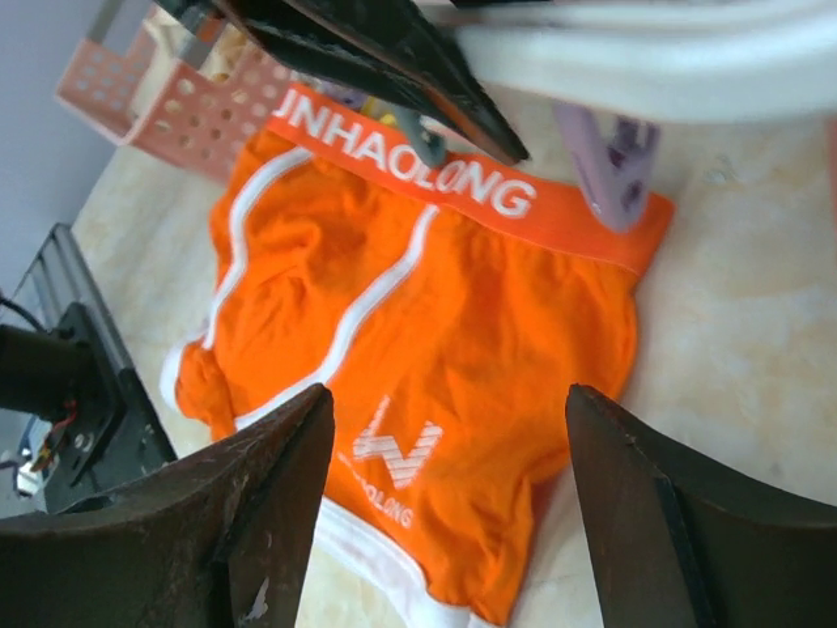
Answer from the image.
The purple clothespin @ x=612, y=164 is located 7 cm from the end effector's fingertips.
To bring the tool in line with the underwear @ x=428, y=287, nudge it left.
